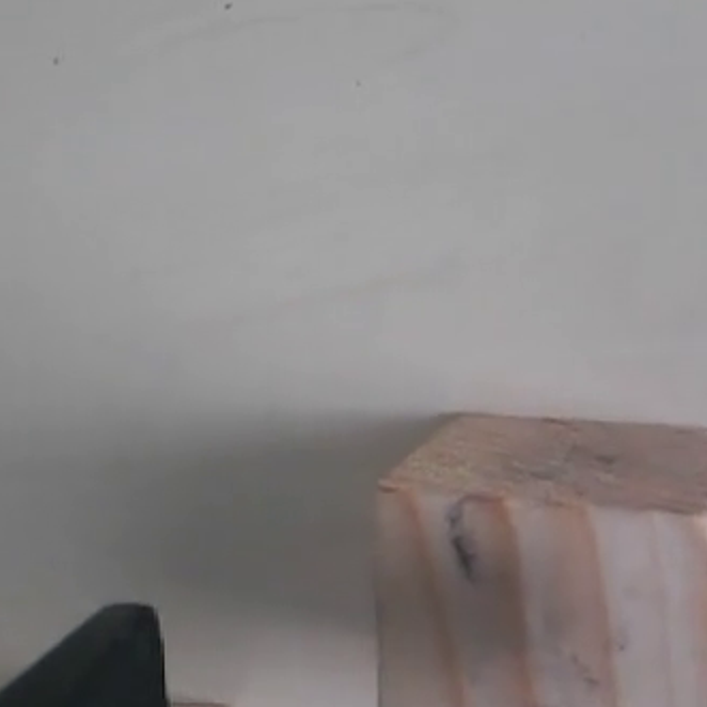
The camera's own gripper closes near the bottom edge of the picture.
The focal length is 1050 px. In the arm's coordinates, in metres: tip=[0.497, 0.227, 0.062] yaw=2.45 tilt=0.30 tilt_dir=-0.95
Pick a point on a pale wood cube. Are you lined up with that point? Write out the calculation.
Pale wood cube: at (550, 547)
Going straight down, the gripper lands at: (510, 559)
Offset right in the image ~ 0.005 m
Offset up in the image ~ 0.003 m
Image right, in the arm's axes = (cos(yaw), sin(yaw)) = (cos(2.45), sin(2.45)) = (-0.770, 0.638)
Image up, in the arm's axes = (-sin(yaw), cos(yaw)) = (-0.638, -0.770)
Move = offset right * image right + offset up * image up = 0.005 * (-0.770, 0.638) + 0.003 * (-0.638, -0.770) = (-0.006, 0.001) m
Target = tip + move = (0.497, 0.227) + (-0.006, 0.001) = (0.491, 0.228) m
Distance to move = sqrt((-0.006)**2 + 0.001**2) = 0.006 m
Lined up (within 0.02 m)? 0.006 < 0.02, so yes
